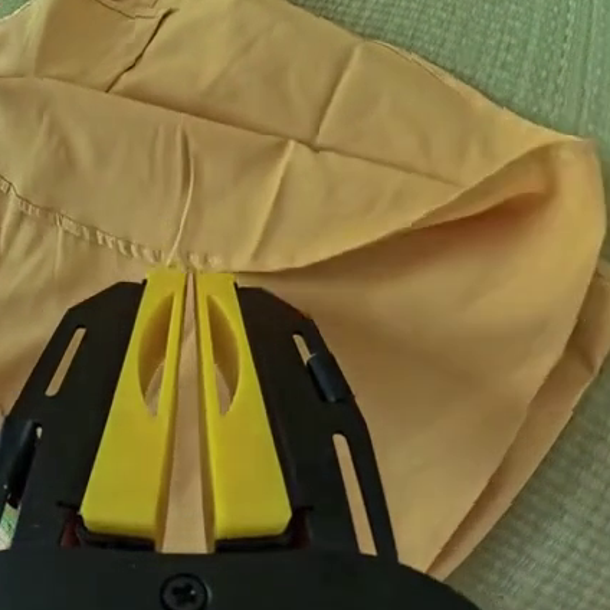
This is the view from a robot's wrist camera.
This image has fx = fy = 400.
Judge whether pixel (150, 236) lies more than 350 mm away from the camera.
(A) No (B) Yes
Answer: A
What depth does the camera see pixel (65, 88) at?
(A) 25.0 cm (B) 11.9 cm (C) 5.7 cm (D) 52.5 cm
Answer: A
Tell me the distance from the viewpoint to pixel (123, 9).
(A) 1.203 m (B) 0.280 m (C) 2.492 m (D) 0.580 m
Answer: B
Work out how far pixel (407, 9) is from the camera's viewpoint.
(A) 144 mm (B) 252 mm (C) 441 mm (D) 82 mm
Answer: B
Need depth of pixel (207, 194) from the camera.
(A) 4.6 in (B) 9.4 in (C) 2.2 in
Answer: B
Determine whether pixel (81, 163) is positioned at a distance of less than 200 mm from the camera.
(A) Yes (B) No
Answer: B
